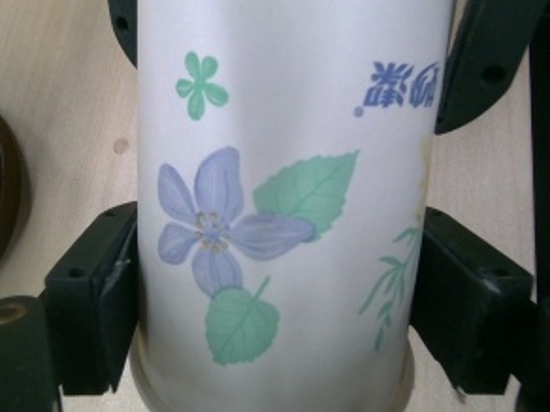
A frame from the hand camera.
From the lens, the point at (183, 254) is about 5.9 cm away.
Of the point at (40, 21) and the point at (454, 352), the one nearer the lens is the point at (454, 352).
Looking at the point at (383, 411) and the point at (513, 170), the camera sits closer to the point at (383, 411).
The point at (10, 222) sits 13.8 cm from the camera.
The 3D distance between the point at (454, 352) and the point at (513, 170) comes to 10.6 cm.
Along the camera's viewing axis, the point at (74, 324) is 5.7 cm out.
